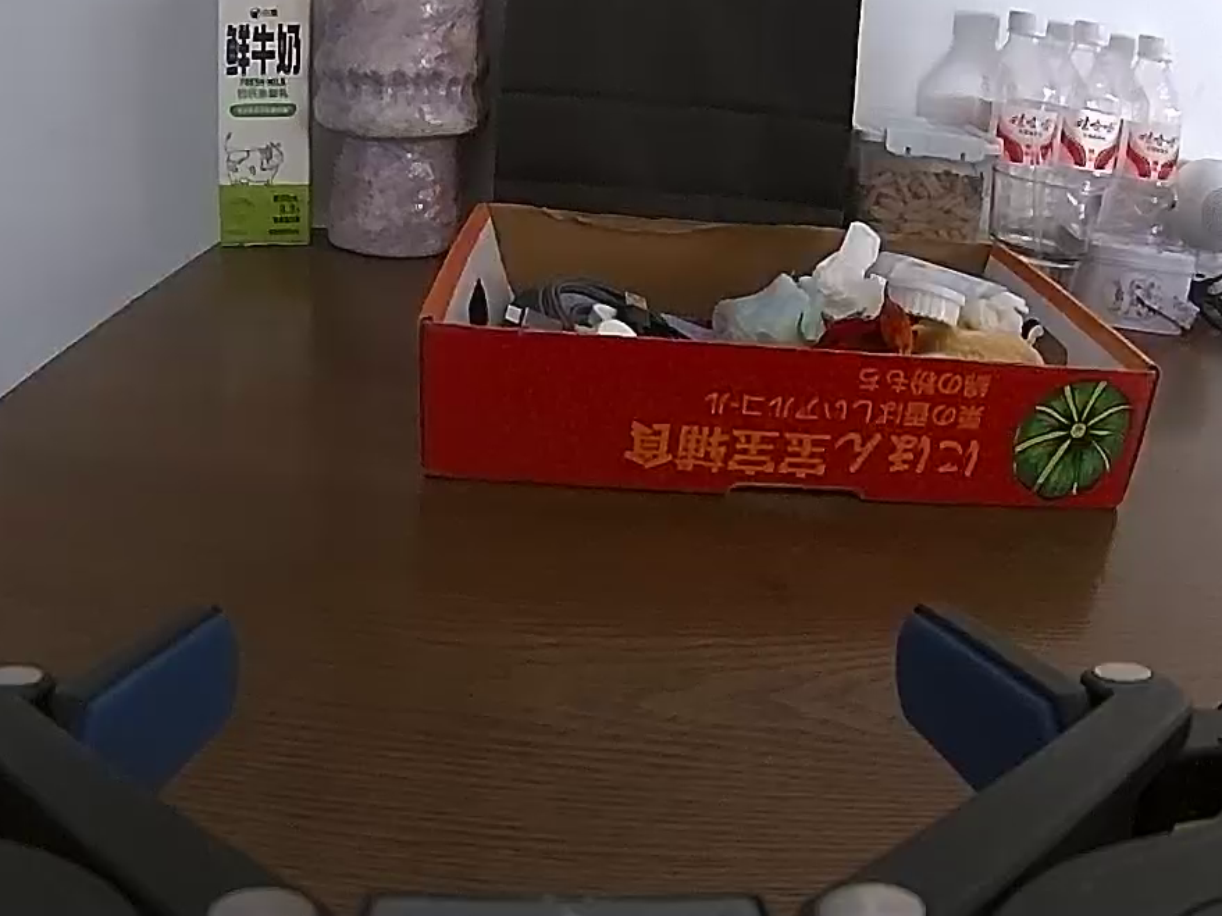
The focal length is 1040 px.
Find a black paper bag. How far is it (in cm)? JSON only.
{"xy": [684, 25], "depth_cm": 70.8}
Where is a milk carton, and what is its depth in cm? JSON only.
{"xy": [267, 95], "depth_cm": 75.4}
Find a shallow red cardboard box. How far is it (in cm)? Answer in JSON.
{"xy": [788, 435], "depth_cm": 42.8}
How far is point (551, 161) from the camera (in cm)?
74.4
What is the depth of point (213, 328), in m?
0.605
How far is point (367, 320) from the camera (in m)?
0.635
